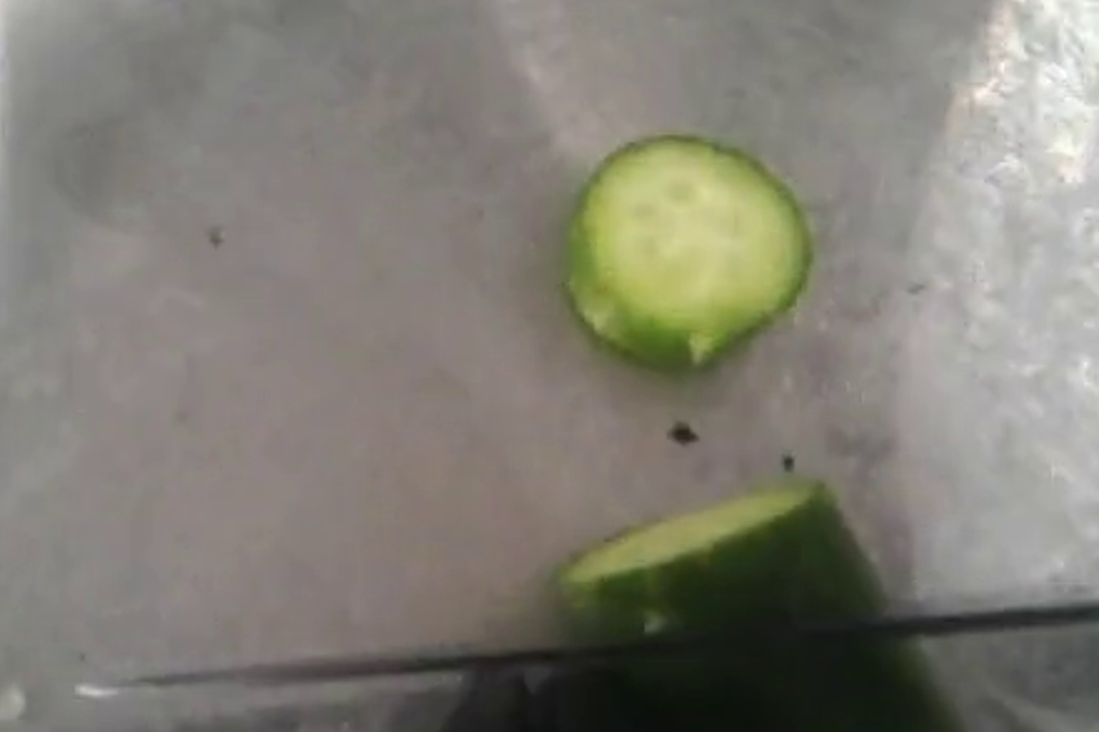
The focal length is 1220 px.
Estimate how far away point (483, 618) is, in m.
0.131
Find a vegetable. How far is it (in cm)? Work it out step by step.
Location: (688, 238)
Endpoints: (579, 314), (775, 180)
Size in the image = sqrt((775 - 579)**2 + (314 - 180)**2) = 237 px
Actual size ~ 2.9 cm
Depth = focal length * actual size / size in the image = 1220 * 2.9 / 237 = 14.9 cm
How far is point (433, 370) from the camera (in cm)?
13.8
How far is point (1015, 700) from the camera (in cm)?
14.1
